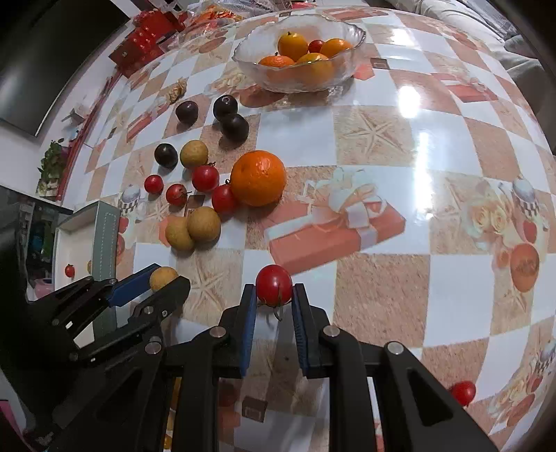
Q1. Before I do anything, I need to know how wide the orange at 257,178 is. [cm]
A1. Approx. 3.7 cm.

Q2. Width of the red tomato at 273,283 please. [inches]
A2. Approx. 0.8 in.

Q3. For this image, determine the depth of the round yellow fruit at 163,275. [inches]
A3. Approx. 5.8 in.

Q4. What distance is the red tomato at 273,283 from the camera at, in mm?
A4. Approx. 115 mm.

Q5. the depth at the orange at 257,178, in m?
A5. Approx. 0.129 m.

